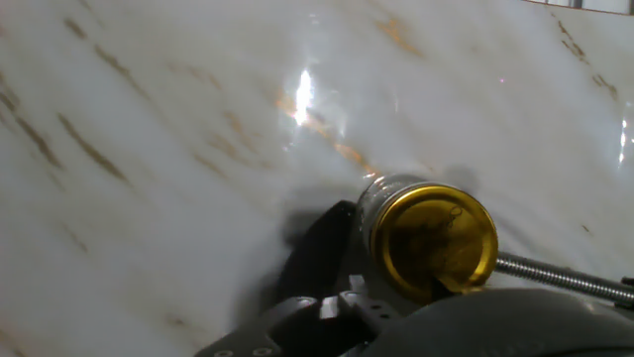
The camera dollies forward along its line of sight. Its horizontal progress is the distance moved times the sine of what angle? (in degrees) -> 3
